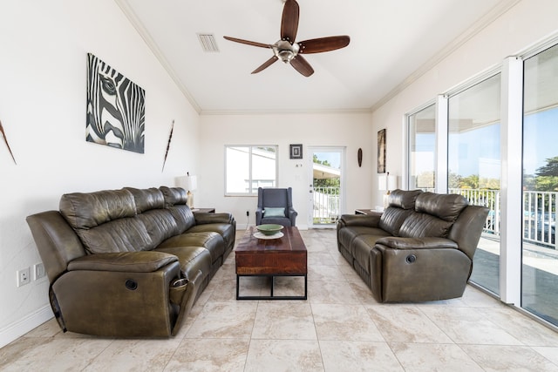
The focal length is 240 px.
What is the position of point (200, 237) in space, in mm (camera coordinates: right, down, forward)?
(-900, 587, 2742)

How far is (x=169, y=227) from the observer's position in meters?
2.93

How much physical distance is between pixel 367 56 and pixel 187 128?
11.6 ft

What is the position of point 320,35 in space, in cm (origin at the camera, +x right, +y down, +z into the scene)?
(55, -201, 321)

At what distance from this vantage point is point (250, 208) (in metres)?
5.66

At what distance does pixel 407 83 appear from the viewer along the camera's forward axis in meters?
3.91

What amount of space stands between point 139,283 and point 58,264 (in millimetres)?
576

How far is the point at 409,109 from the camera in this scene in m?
3.90

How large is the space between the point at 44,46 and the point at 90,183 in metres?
1.19

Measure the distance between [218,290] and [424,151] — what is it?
11.3 ft

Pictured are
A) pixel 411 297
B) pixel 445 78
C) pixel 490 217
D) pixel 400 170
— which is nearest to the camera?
pixel 411 297

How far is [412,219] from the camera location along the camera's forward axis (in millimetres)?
2781

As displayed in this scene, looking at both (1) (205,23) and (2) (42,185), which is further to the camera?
(1) (205,23)

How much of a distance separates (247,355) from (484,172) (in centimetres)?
285

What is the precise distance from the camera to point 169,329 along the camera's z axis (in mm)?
1642

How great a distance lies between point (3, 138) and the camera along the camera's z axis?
5.39ft

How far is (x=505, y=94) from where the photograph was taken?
220cm

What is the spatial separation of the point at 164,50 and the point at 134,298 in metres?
3.63

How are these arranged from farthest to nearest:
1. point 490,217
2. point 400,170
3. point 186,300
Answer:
point 400,170, point 490,217, point 186,300

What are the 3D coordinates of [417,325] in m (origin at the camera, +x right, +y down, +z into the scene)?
(1.09, 1.10, 1.89)

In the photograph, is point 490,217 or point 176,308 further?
point 490,217

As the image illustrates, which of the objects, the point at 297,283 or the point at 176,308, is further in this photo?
the point at 297,283

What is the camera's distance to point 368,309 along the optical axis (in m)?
2.12
